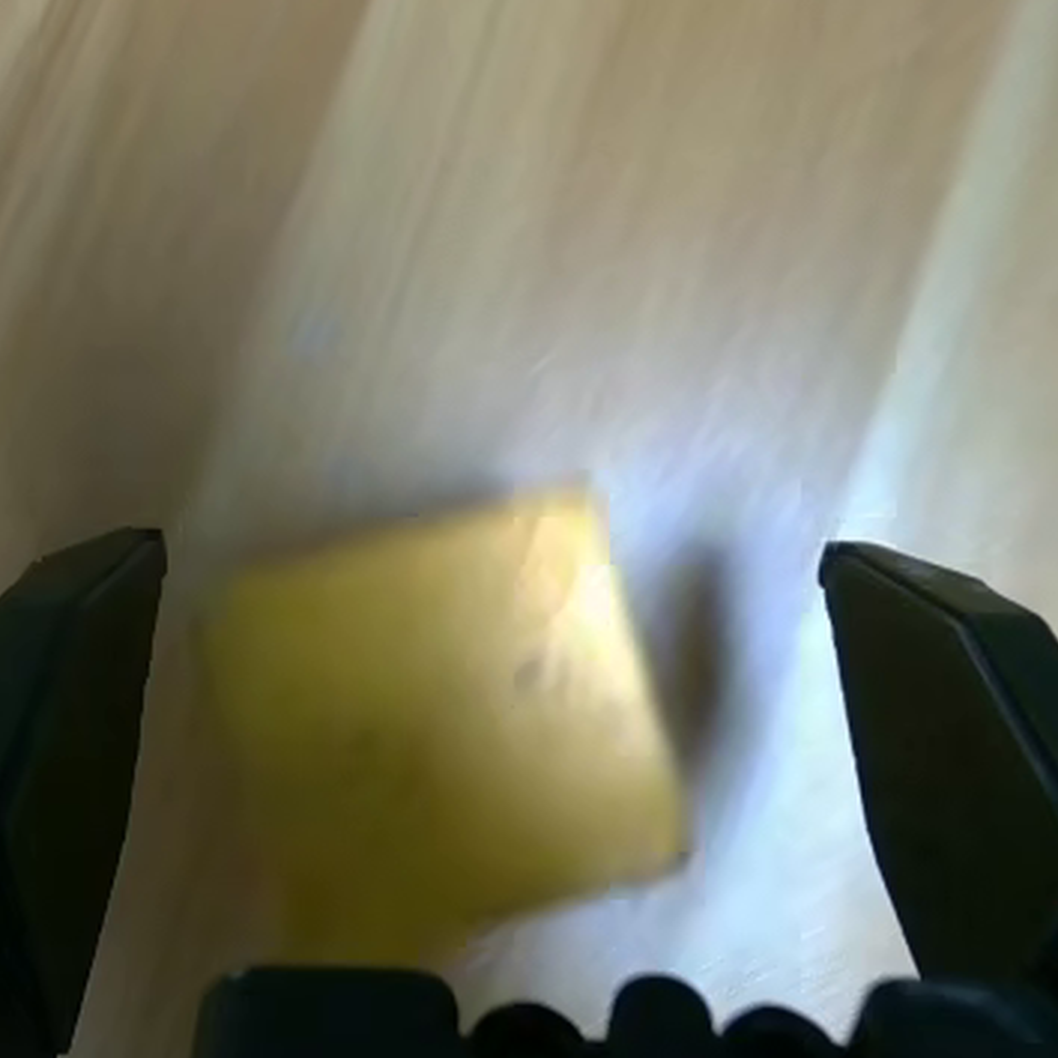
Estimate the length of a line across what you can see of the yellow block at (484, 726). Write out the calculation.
Real size ≈ 4.0 cm
Endpoints: (244, 792), (650, 681)
Size in the image = sqrt((650 - 244)^2 + (792 - 681)^2) = 421 px
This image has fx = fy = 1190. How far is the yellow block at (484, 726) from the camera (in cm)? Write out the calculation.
Depth = focal length * real size / size in the image = 1190 * 4.0 / 421 = 11.3 cm
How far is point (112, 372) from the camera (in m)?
0.15
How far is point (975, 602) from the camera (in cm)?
9.9
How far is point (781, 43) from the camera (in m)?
0.15
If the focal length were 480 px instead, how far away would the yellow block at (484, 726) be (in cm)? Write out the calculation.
Depth = focal length * real size / size in the image = 480 * 4.0 / 421 = 4.6 cm
